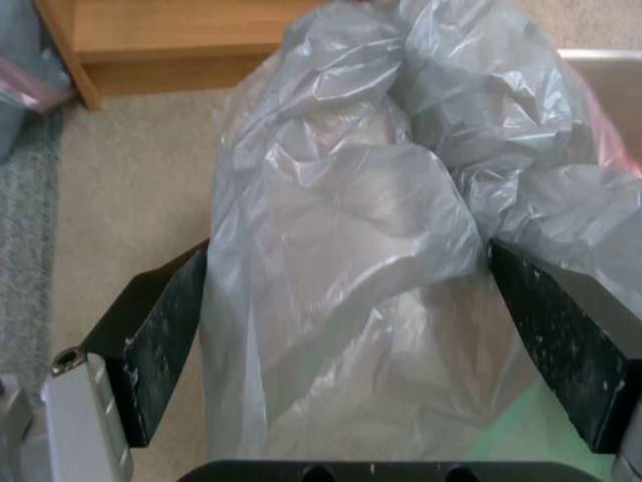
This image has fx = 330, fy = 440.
nearer the camera? the spot at 582,367 or the spot at 495,266
Answer in a sentence.
Answer: The spot at 582,367 is the nearer one.
what depth is the spot at 43,223 at
Tell me briefly.
Answer: About 14.2 inches from the camera.
In terms of distance to the camera, which is greater: the spot at 131,144 or the spot at 357,92? Tell me briefly.
Answer: Farther: the spot at 131,144
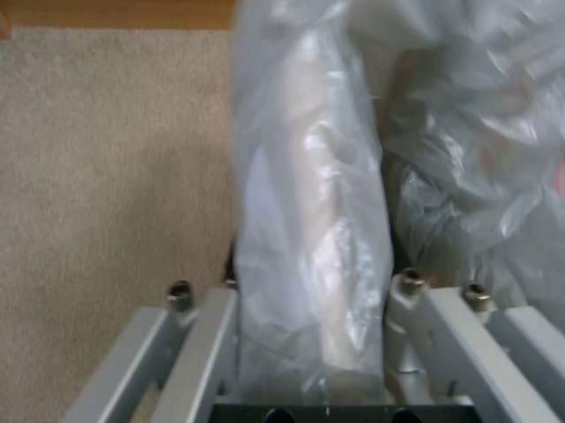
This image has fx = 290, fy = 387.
nearer the camera? the spot at 89,306 or the spot at 193,173
Answer in a sentence.
Answer: The spot at 89,306 is the nearer one.
what depth is the spot at 60,298 at
Tell me briefly.
Answer: About 11.0 inches from the camera.
In terms of distance to the camera, which is greater: the spot at 59,371 or the spot at 135,112? Tell me briefly.
Answer: Farther: the spot at 135,112
